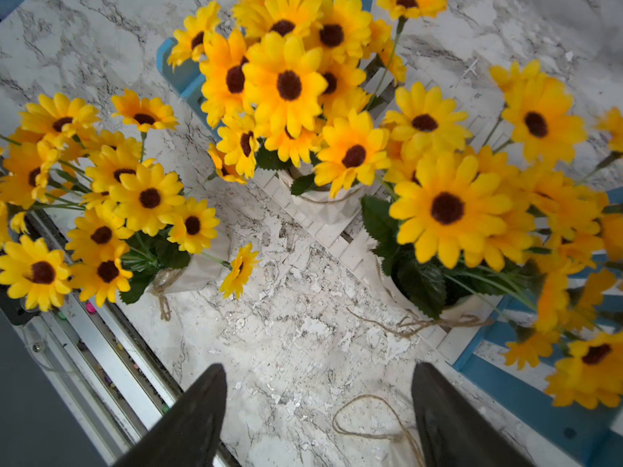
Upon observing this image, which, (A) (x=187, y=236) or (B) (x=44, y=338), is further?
(B) (x=44, y=338)

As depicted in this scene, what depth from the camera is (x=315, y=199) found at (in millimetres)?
201

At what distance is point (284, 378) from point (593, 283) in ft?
0.82

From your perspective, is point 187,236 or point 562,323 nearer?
point 562,323

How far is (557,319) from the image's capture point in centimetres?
11.5

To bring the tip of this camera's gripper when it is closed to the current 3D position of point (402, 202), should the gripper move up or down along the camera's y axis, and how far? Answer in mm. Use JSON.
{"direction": "up", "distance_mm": 61}

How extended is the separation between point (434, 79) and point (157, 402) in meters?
0.46

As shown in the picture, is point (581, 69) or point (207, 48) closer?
point (207, 48)

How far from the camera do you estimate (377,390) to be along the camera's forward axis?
0.27 metres

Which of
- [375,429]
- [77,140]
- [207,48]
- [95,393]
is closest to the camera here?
[207,48]

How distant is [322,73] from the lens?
134 millimetres

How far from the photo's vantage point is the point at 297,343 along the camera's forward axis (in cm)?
27.6

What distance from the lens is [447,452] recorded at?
0.07 m

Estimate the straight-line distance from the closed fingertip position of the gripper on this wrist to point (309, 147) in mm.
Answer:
99

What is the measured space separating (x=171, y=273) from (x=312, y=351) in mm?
155

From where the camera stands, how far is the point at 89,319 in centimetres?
29.0

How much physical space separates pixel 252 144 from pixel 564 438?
214mm

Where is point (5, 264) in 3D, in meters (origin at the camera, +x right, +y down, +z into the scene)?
(-0.157, 0.015, 0.135)

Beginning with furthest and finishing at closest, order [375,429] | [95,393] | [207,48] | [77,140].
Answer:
[95,393] → [375,429] → [77,140] → [207,48]

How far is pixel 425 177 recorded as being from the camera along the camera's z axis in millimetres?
94

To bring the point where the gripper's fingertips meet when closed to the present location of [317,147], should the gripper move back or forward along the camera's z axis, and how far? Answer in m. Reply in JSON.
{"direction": "forward", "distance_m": 0.034}

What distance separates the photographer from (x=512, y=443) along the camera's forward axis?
251mm

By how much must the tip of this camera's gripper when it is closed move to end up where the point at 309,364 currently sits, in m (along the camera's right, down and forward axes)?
(-0.003, 0.076, 0.176)

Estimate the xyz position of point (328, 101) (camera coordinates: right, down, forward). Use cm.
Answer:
(0.9, -6.2, 13.2)

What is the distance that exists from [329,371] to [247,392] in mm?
88

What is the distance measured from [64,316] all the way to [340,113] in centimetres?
36.9

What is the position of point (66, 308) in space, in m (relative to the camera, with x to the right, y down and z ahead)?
(-0.273, 0.078, 0.293)
